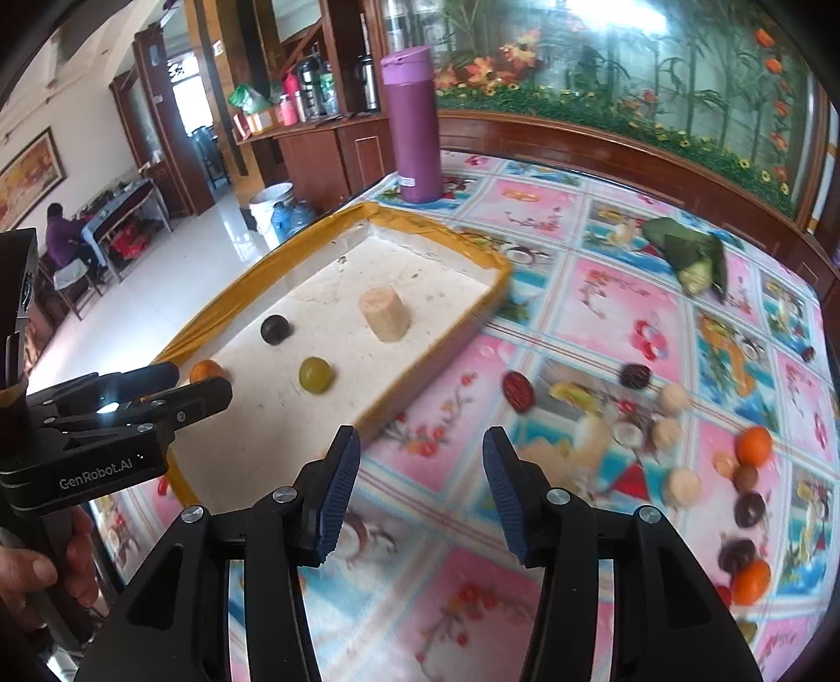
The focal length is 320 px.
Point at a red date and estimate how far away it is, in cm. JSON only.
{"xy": [518, 391], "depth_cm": 20.0}
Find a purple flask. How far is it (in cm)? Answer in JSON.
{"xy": [412, 124], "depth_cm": 33.0}
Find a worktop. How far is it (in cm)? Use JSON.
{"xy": [604, 294], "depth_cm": 26.7}
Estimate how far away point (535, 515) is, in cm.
7.1
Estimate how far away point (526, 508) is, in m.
0.073
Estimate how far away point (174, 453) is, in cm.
20.4
